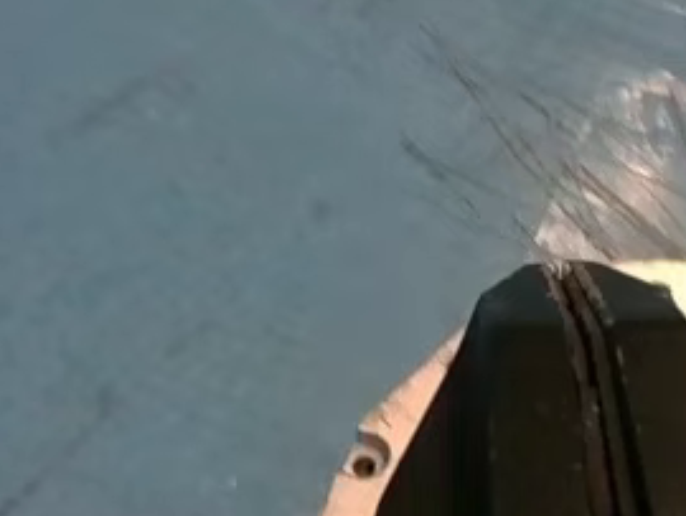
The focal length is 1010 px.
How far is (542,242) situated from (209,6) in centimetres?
10.0

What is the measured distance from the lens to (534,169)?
21.5 cm

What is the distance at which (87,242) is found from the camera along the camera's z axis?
0.20 meters

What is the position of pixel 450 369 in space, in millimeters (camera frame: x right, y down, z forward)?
(9, 9, 85)

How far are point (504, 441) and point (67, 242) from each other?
14.3 centimetres

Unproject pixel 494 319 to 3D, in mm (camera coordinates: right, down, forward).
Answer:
(13, 5, 84)

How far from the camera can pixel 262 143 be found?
8.48 inches

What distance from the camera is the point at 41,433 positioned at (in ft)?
0.56

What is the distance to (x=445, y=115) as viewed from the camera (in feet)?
0.73

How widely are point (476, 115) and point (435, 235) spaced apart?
0.121 ft

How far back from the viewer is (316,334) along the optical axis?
7.33 inches

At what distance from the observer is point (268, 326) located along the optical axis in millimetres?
187

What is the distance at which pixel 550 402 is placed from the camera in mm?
72

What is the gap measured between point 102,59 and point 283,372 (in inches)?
3.57

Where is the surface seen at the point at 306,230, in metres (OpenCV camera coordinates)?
(-0.007, -0.005, 0.201)

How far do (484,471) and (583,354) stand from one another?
0.048 feet

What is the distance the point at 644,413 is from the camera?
70 mm

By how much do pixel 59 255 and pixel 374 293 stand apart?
5.9 cm
